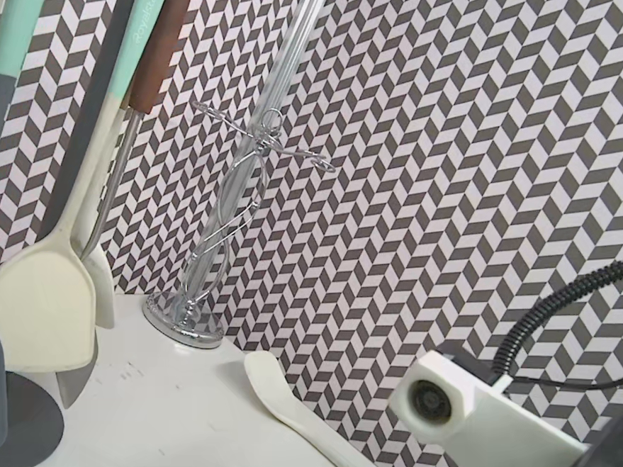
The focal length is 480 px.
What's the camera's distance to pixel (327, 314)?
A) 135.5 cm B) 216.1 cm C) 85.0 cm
C

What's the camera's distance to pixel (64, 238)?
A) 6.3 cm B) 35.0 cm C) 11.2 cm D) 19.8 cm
B

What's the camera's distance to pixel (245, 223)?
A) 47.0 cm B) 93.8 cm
B

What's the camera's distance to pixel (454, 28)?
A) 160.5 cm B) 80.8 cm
B

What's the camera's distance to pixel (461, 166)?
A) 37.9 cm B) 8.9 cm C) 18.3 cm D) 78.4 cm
D

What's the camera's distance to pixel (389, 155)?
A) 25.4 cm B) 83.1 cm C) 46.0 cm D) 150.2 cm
B

